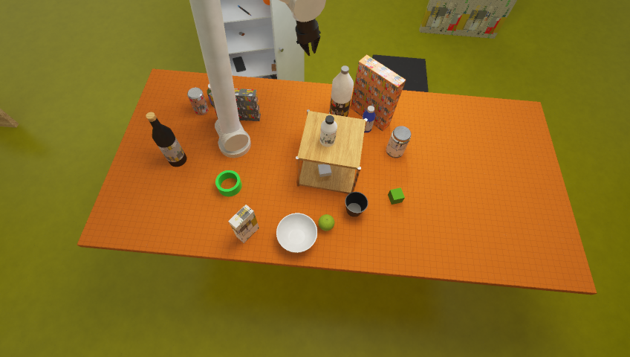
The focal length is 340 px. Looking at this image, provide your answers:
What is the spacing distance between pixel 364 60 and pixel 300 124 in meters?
0.405

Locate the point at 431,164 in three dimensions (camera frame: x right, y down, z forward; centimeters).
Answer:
(51.4, -6.1, 150.1)

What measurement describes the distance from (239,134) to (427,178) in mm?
817

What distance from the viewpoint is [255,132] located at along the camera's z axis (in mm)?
1554

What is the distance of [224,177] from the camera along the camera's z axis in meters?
1.420

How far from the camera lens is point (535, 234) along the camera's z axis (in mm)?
1361

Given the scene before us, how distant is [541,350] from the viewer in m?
1.934

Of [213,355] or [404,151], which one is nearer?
[404,151]

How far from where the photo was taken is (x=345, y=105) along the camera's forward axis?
4.822 ft

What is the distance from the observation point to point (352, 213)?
51.87 inches

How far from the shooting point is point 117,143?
250.1cm

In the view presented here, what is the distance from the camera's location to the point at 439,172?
1.482 m

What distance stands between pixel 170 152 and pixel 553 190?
1615 mm

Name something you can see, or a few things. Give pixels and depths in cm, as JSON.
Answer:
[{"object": "jar", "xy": [398, 141], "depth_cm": 140.4}, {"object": "bowl", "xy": [296, 233], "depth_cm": 133.0}, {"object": "cup", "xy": [356, 204], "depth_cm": 139.6}, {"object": "box", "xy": [377, 91], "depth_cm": 142.1}]

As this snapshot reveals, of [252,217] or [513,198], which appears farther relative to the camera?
[513,198]

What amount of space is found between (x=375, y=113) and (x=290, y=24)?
0.975 metres

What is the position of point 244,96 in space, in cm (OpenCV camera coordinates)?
(-30.0, -34.7, 143.6)
